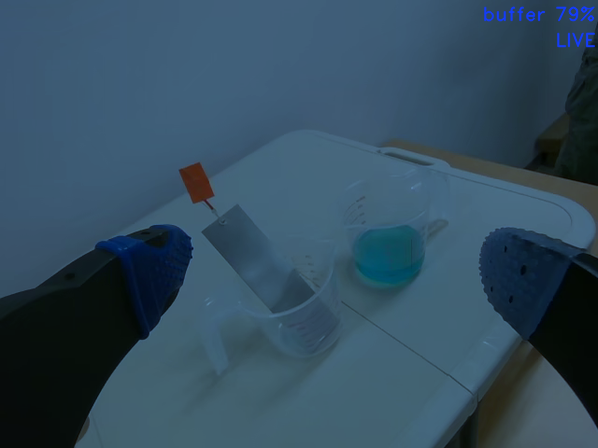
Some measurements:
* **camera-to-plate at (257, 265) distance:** 0.347 metres
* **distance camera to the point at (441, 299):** 0.359 metres
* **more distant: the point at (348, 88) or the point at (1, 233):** the point at (348, 88)
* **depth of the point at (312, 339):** 0.336 metres
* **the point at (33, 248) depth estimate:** 0.604 metres
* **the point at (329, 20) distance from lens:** 0.813 metres
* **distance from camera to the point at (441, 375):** 0.301 metres
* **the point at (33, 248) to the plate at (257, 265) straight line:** 0.479 metres
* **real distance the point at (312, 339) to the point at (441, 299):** 0.133 metres
